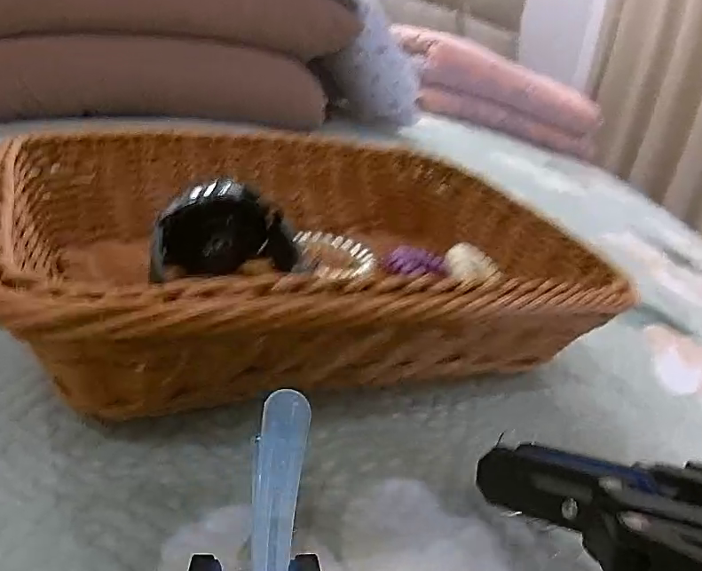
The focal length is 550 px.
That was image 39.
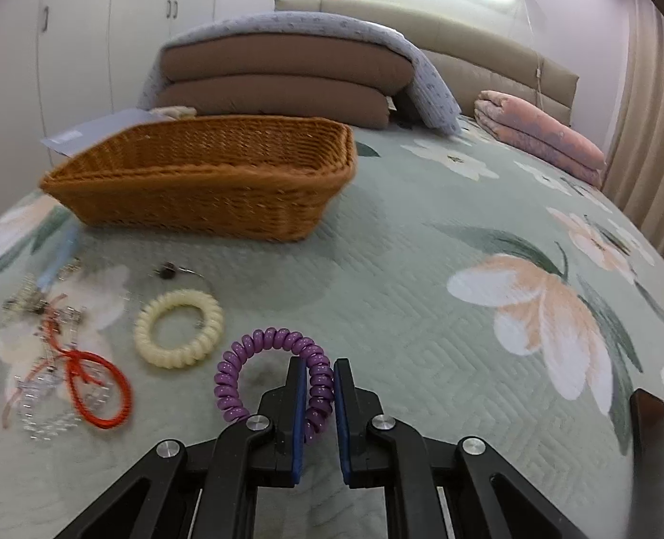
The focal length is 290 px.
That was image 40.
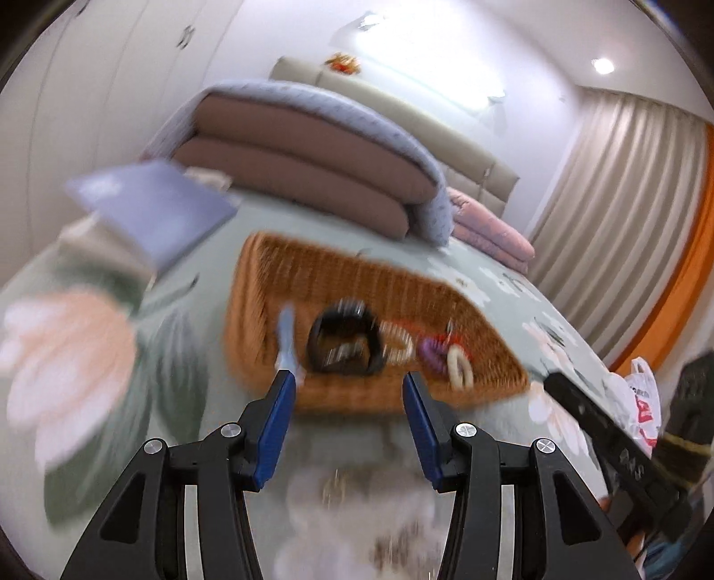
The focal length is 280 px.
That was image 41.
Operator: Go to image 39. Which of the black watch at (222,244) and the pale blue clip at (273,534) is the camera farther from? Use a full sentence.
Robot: As for the black watch at (222,244) and the pale blue clip at (273,534), the farther away is the black watch.
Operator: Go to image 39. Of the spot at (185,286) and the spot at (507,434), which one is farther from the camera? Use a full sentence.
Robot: Of the spot at (507,434) and the spot at (185,286), the more distant from the viewpoint is the spot at (507,434).
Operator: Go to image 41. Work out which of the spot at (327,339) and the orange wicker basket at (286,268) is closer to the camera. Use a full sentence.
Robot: Between the spot at (327,339) and the orange wicker basket at (286,268), the lens is nearest to the spot at (327,339).
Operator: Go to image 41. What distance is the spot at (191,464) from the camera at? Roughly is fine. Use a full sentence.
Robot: The spot at (191,464) has a depth from the camera of 6cm.
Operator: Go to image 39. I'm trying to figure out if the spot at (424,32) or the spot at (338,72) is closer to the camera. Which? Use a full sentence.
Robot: Looking at the spot at (424,32) and the spot at (338,72), what sits nearer the lens is the spot at (338,72).
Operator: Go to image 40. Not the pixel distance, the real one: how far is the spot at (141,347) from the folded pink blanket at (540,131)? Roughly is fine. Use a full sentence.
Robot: Measured point to point, the spot at (141,347) and the folded pink blanket at (540,131) are 138cm apart.
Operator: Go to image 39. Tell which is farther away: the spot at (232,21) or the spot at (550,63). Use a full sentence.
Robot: Seen from the camera, of the spot at (232,21) and the spot at (550,63) the further one is the spot at (550,63).
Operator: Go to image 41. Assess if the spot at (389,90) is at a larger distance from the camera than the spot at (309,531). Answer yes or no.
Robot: yes
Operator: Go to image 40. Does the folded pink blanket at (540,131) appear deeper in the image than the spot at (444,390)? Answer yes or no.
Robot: yes
